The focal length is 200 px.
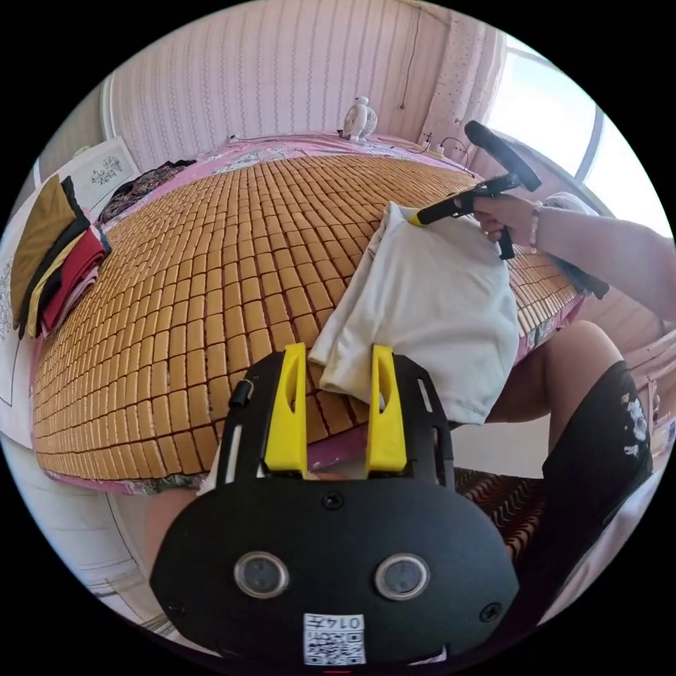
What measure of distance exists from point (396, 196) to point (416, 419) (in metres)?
0.490

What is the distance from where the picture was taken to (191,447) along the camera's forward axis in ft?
0.438

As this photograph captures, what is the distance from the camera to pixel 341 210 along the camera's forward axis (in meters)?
0.320

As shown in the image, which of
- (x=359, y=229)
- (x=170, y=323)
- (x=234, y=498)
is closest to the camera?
(x=234, y=498)

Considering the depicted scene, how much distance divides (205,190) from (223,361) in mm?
558

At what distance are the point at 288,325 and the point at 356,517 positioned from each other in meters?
0.178

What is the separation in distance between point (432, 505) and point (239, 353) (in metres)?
0.188

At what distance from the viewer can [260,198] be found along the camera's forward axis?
1.095 feet

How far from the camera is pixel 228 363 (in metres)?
0.176

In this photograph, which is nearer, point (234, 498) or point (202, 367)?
point (234, 498)

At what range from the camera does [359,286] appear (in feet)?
0.674

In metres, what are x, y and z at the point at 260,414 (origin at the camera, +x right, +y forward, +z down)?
(-0.033, 0.075, 0.029)

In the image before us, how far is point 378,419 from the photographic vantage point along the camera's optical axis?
0.249 feet

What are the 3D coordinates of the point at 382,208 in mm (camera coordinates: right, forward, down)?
(83, 333, -268)

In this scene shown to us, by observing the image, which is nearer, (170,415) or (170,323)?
(170,415)

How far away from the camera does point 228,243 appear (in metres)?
0.253

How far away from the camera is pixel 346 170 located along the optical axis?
44.2 cm

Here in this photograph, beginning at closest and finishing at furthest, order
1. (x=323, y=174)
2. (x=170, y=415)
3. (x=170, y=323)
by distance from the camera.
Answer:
(x=170, y=415), (x=170, y=323), (x=323, y=174)

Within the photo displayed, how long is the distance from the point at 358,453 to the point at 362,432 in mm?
19

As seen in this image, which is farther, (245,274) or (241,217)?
(241,217)

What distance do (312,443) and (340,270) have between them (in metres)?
0.197

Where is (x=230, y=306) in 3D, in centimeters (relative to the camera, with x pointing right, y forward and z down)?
(-12.5, 20.3, -4.3)

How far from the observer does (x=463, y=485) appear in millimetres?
314
